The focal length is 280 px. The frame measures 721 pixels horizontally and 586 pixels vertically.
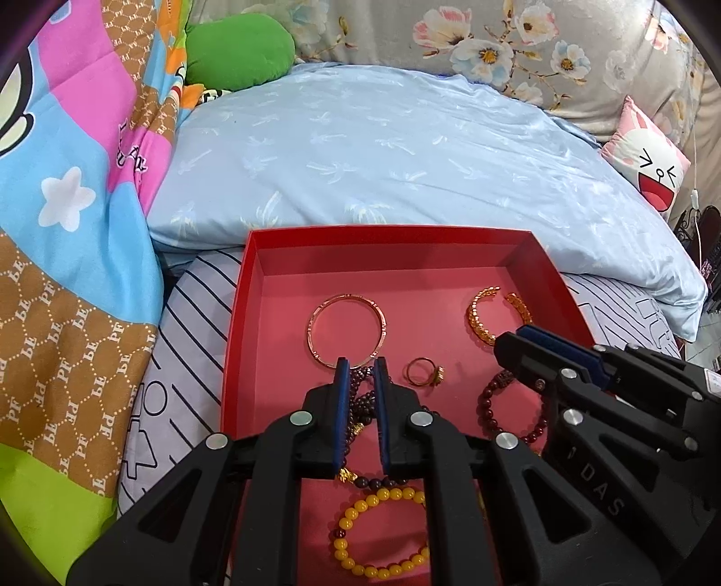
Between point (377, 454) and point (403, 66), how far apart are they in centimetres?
99.0

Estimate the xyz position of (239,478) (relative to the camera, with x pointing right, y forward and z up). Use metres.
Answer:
(-0.036, 0.062, -0.055)

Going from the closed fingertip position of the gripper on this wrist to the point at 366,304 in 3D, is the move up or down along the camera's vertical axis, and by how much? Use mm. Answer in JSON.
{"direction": "up", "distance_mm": 26}

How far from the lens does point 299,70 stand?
0.61m

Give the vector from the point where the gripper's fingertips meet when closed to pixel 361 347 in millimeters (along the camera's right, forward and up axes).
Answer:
(1, 59, -3)

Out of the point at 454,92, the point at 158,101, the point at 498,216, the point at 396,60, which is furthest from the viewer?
the point at 396,60

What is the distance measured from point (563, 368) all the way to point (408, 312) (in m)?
0.13

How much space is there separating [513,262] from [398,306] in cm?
12.8

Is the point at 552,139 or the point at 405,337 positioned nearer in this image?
the point at 405,337

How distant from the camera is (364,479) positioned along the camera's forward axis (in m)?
0.13

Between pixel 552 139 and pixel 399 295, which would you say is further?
pixel 552 139

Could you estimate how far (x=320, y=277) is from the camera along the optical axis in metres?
0.22

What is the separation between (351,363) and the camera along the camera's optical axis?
182 mm

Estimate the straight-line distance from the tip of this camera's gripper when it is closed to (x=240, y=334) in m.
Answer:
0.07

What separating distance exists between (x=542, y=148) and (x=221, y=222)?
0.60 meters

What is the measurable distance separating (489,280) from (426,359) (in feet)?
0.34

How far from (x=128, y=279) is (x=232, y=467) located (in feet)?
0.70

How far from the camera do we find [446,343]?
195mm

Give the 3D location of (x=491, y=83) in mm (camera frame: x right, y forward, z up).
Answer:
(457, 680, 728)

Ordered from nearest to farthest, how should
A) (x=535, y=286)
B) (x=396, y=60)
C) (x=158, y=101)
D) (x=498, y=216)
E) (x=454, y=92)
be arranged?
(x=535, y=286), (x=498, y=216), (x=158, y=101), (x=454, y=92), (x=396, y=60)

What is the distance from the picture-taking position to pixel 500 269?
0.24m

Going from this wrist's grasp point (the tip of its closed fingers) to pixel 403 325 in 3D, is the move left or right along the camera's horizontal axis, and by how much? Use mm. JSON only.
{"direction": "right", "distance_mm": 32}

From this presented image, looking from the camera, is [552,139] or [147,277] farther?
[552,139]

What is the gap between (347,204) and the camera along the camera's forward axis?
222mm

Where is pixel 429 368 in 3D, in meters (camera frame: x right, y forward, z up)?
(0.047, 0.183, -0.053)

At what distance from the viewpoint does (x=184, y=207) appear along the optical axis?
0.21 meters

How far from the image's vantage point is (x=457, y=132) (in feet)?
1.25
